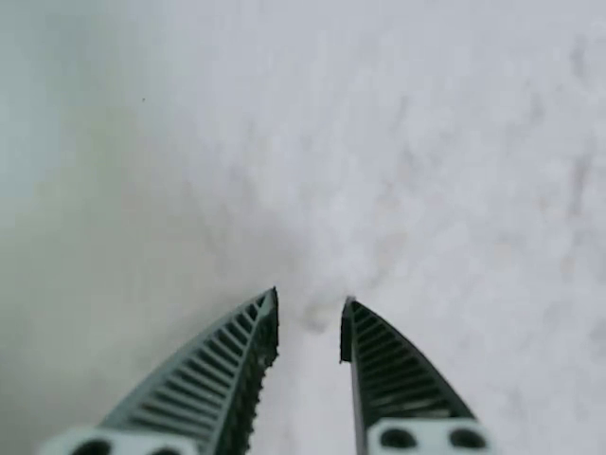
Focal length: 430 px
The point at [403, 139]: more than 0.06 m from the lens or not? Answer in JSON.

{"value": true}

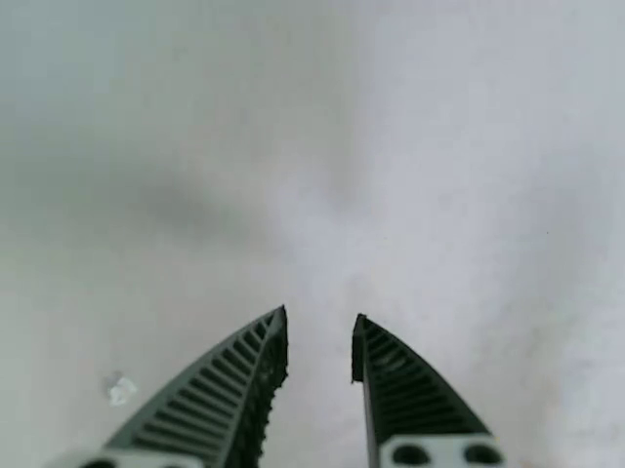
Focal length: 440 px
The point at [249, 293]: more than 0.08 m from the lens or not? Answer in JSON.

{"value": true}

